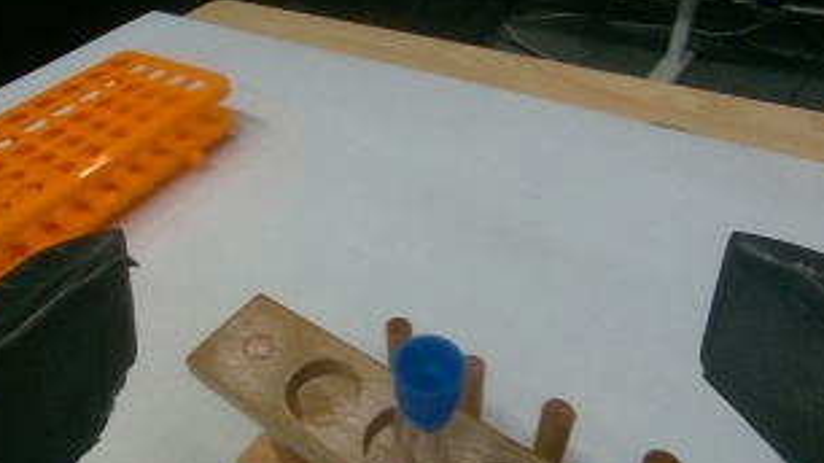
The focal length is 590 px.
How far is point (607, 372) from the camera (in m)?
0.264
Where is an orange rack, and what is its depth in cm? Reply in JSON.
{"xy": [36, 179], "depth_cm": 34.7}
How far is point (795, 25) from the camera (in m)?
1.758
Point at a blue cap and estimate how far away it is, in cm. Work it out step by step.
Location: (426, 359)
Edges: (429, 335), (429, 429)
Apparent size = 429 - 335 = 94 px
Actual size ≈ 2.1 cm
Depth = focal length * actual size / apparent size = 590 * 2.1 / 94 = 13.2 cm
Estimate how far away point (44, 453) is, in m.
0.066
